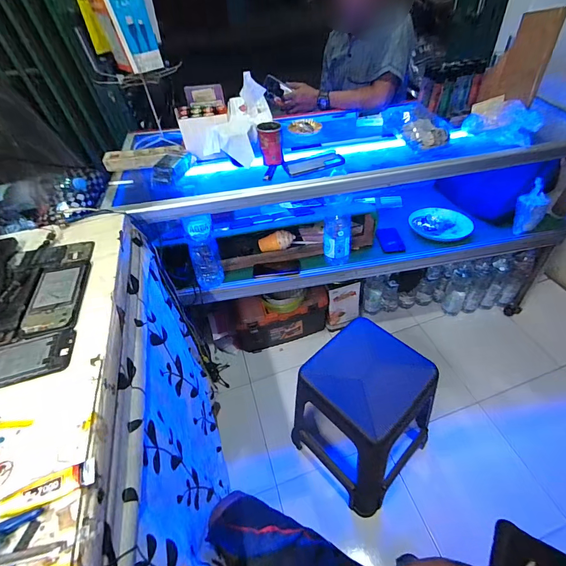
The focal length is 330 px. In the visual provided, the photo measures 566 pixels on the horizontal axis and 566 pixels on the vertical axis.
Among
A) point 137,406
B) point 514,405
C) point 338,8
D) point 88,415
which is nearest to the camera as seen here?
point 88,415

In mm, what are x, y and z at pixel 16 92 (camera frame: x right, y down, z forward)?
(-845, -609, 1111)

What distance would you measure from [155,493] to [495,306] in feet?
4.95

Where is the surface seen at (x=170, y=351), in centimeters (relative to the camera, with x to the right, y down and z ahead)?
(-25.3, 15.6, 75.9)

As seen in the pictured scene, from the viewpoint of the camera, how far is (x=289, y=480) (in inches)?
43.82

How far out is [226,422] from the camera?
127.9cm

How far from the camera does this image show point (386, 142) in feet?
3.29

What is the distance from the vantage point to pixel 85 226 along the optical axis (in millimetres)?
751

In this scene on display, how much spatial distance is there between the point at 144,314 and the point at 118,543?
15.44 inches

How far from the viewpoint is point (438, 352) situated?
143.5 cm

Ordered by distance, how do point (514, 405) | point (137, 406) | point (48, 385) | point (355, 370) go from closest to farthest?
point (48, 385)
point (137, 406)
point (355, 370)
point (514, 405)

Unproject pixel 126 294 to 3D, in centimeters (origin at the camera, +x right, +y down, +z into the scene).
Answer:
(-29.4, 2.2, 64.1)

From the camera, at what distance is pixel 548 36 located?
932 millimetres

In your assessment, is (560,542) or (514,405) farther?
(514,405)

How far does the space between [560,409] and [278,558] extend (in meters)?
1.18

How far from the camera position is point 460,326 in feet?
4.80

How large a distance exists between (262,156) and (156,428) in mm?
743

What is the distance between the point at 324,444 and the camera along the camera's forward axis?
46.60 inches

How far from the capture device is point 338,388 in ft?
2.72

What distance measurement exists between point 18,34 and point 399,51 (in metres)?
1.19

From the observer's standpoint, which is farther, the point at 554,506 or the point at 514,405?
the point at 514,405

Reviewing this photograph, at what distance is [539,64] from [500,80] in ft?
0.36

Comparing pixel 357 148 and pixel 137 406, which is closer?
pixel 137 406
